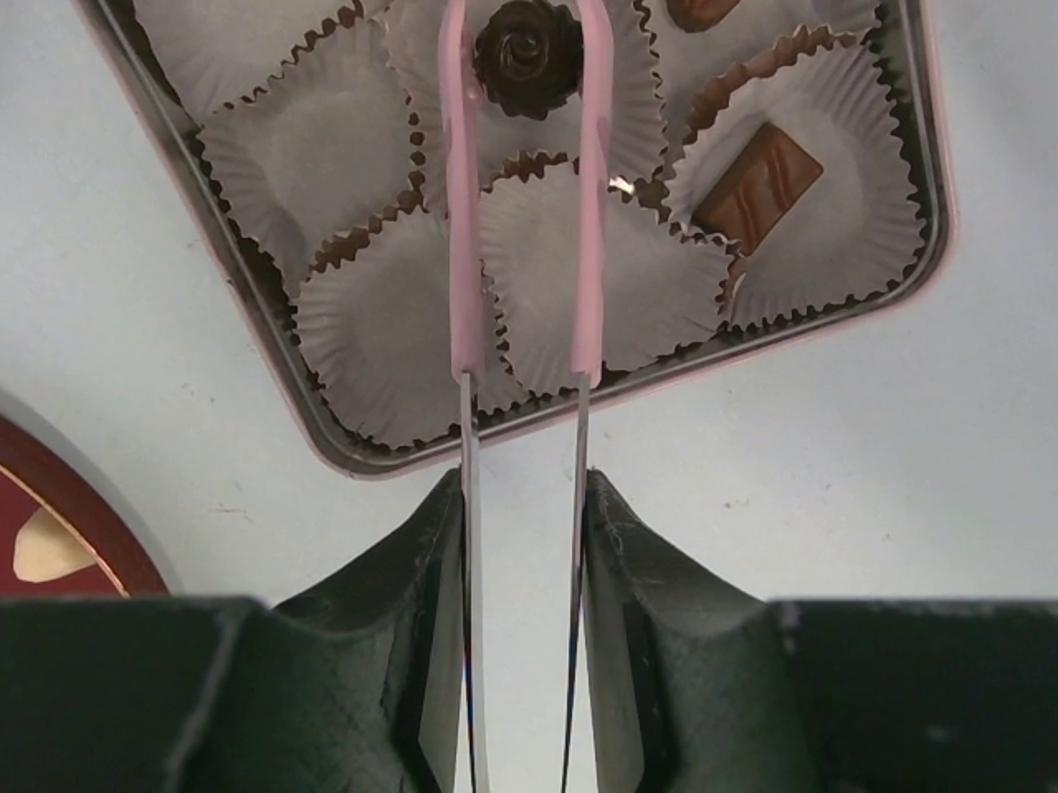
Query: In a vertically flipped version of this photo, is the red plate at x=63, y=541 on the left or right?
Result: left
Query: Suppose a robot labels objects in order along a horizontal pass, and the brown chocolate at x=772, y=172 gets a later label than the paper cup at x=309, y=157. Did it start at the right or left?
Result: left
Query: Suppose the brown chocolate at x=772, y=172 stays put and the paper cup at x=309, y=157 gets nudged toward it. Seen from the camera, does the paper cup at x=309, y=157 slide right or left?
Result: right
